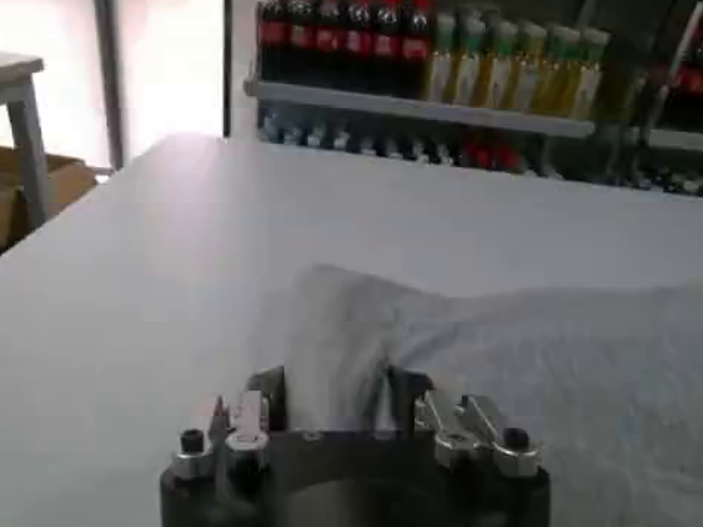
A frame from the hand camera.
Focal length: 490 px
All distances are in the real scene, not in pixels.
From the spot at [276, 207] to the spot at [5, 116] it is 2.22 m.
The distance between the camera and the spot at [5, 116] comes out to 1.99 m.
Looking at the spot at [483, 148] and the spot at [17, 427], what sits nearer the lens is the spot at [17, 427].
